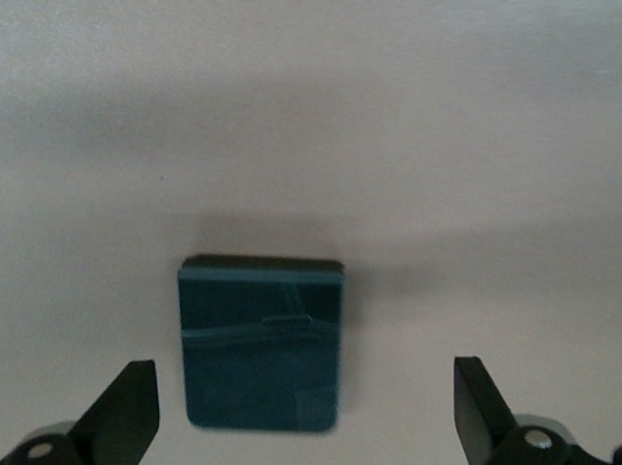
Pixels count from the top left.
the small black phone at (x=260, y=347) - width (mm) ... 69
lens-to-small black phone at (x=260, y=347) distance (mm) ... 221
